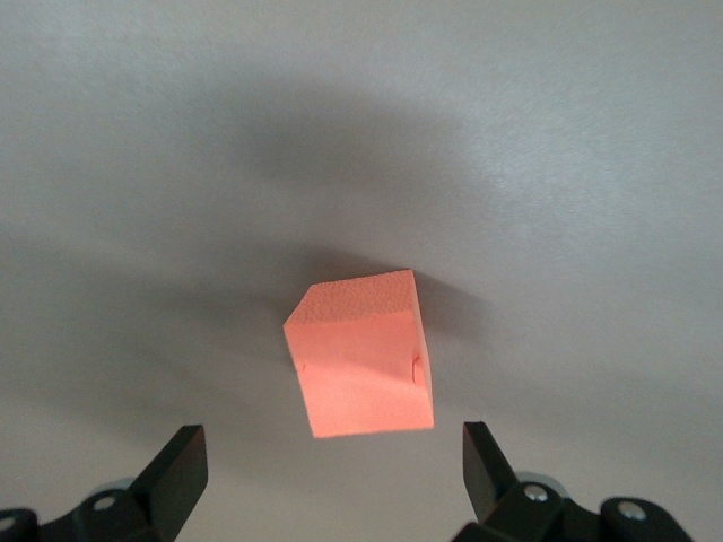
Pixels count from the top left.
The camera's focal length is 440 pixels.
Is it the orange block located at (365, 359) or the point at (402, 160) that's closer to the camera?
the orange block located at (365, 359)
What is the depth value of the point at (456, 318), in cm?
about 25.3 centimetres
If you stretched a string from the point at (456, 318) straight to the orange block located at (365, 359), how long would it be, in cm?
about 8.0 centimetres
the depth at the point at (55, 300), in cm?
about 28.9 centimetres
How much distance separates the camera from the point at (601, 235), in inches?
about 9.0 inches
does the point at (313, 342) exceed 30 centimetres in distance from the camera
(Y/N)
N
